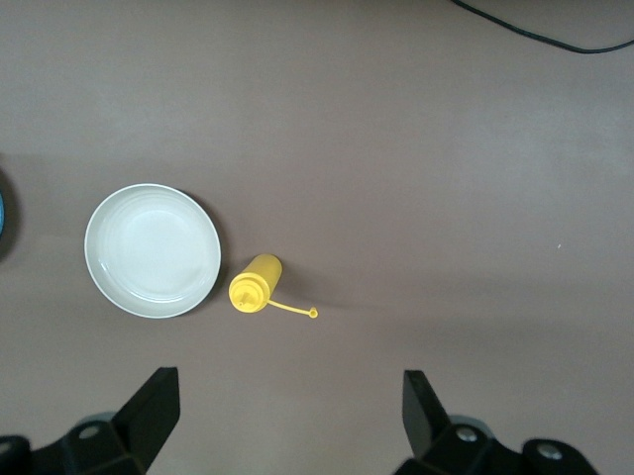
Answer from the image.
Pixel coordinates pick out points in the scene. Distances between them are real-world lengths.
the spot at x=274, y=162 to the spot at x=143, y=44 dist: 246 mm.
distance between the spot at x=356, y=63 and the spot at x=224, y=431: 602 mm.
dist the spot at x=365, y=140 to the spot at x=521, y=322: 367 mm.
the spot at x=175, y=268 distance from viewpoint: 575 mm.
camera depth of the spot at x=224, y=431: 619 mm.
